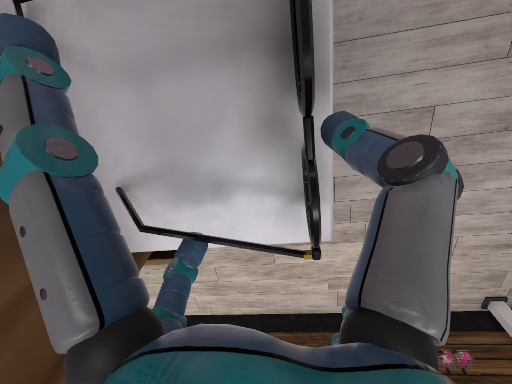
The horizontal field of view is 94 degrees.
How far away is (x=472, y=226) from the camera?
167.6 centimetres

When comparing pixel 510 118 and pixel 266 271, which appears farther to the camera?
pixel 266 271

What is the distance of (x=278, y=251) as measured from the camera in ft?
0.44

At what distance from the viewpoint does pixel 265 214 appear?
167 mm

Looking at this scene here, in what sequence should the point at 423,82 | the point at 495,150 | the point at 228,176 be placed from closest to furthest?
the point at 228,176 → the point at 423,82 → the point at 495,150

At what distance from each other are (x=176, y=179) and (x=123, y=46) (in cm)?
7.6

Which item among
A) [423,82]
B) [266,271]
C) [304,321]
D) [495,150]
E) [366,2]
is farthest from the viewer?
[304,321]

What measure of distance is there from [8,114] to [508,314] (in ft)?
9.48

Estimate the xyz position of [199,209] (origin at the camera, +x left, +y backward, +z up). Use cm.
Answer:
(4.0, -16.9, -1.2)

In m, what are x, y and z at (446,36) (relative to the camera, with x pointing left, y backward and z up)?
(-0.920, -1.164, 0.751)

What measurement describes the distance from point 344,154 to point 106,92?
132 millimetres

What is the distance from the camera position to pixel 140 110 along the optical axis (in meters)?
0.14

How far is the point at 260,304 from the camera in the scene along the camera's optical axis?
230.2 centimetres

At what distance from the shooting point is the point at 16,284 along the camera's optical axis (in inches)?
4.89

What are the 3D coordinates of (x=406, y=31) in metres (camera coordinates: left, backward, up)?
(-0.729, -1.167, 0.777)

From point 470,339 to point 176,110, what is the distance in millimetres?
2776

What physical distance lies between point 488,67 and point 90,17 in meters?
1.75

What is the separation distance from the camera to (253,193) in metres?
0.16

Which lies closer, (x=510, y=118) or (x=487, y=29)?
(x=487, y=29)

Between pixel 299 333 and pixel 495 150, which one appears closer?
pixel 495 150

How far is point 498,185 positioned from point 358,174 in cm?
86.4

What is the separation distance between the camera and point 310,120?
0.10 meters

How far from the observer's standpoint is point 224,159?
5.85 inches
